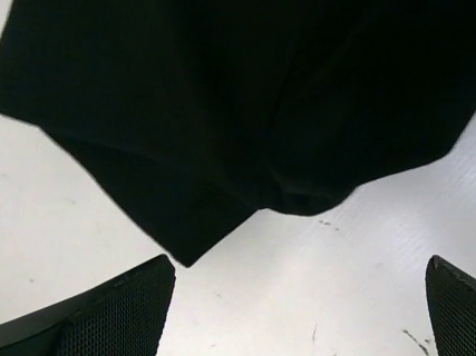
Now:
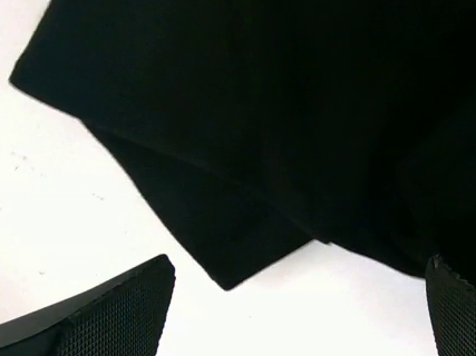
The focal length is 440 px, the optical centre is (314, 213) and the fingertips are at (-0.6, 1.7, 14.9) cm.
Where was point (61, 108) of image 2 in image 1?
[23, 118]
